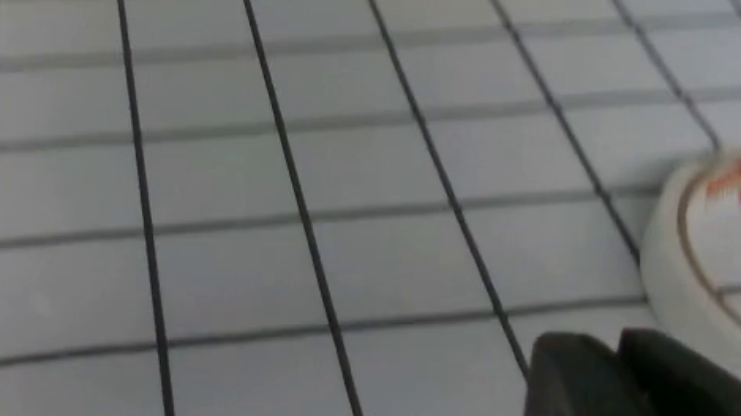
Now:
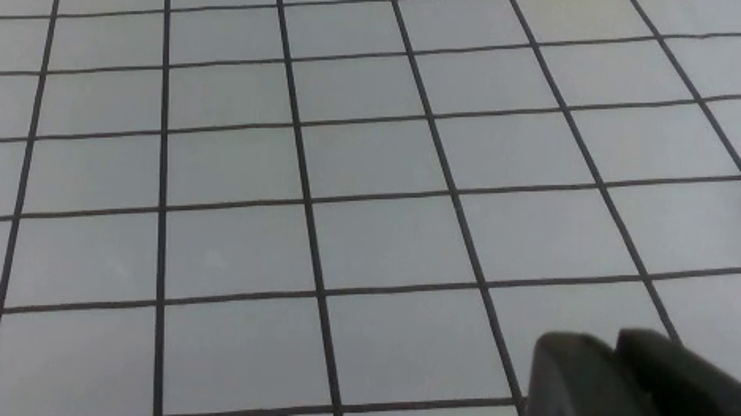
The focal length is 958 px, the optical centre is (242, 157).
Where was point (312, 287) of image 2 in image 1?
[151, 337]
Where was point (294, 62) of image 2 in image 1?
[135, 62]
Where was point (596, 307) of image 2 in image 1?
[448, 351]
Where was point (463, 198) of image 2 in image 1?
[316, 227]
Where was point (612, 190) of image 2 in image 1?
[467, 214]
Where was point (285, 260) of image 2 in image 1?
[123, 305]
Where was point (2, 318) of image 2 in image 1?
out of view
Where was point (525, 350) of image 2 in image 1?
[377, 402]
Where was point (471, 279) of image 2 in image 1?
[323, 321]
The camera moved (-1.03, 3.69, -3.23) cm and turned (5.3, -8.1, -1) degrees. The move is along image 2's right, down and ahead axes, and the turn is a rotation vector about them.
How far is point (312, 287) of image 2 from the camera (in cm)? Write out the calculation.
Same point in image 1: (151, 337)
Lens distortion: small
With the camera's turn undone = (151, 337) rotated by (-5.3, 8.1, 1) degrees = (282, 429)
Shift in y = 429 − 287 = 142 px
Pixels from centre = 429 − 157 = 272 px
Depth = (focal length × move down − pixels from centre × move ahead) / shift = (958 × 3.69 − 272 × (-3.23)) / 142 = (3535.02 − (-878.56)) / 142 = 4413.58 / 142 = 31.1 cm
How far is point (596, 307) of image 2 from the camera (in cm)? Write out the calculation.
Same point in image 1: (448, 351)
Lens distortion: small
With the camera's turn undone = (448, 351) rotated by (-5.3, 8.1, 1) degrees = (598, 461)
Shift in y = 461 − 307 = 154 px
Pixels from centre = 461 − 157 = 304 px
Depth = (focal length × move down − pixels from centre × move ahead) / shift = (958 × 3.69 − 304 × (-3.23)) / 154 = (3535.02 − (-981.92)) / 154 = 4516.94 / 154 = 29.3 cm
